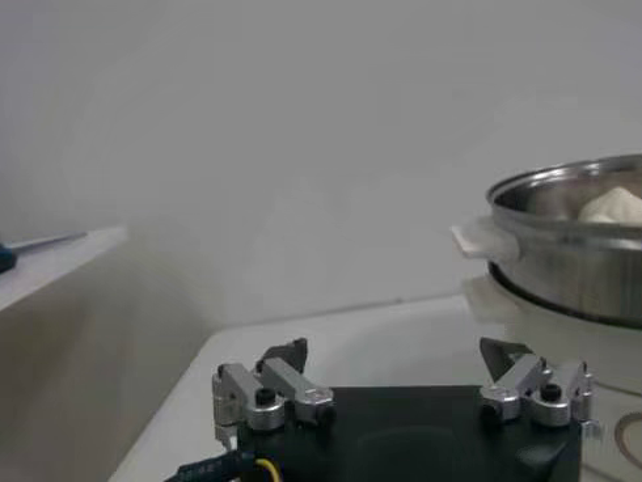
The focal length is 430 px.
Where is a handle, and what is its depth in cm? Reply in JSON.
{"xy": [486, 241], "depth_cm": 35.8}
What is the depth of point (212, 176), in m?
0.658
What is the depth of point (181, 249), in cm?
69.0
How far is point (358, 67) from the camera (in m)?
0.623
